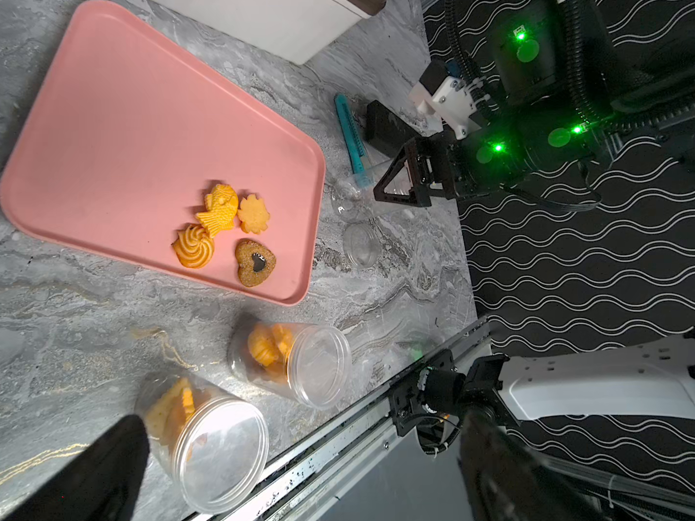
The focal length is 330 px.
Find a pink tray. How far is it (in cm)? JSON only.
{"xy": [139, 129], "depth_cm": 31.4}
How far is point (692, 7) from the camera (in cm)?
50.0
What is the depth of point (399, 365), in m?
0.54
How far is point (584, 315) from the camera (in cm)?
64.0
